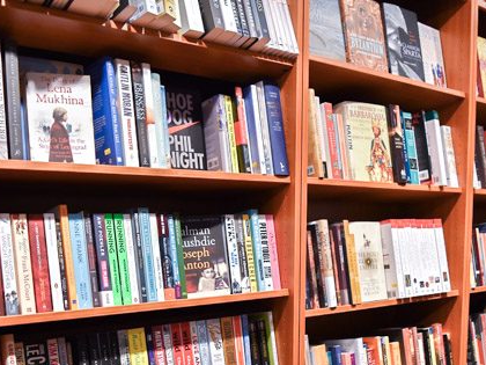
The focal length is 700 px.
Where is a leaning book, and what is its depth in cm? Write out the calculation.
Location: (60, 118)
Edge pixels: (51, 73), (67, 162)
Span in pixels = sqrt((67 - 51)^2 + (162 - 73)^2) = 90 px
Physical span: about 18.9 cm
Depth = focal length * physical span / span in pixels = 700 * 18.9 / 90 = 147.0 cm
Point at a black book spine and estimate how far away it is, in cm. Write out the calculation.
Location: (13, 101)
Edge pixels: (8, 41), (16, 159)
Span in pixels = sqrt((16 - 8)^2 + (159 - 41)^2) = 118 px
Physical span: about 23.2 cm
Depth = focal length * physical span / span in pixels = 700 * 23.2 / 118 = 137.6 cm
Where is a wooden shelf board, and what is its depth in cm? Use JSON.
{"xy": [120, 176], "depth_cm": 152.1}
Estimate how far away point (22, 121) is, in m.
1.424
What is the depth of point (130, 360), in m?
1.565
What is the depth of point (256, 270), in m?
1.754
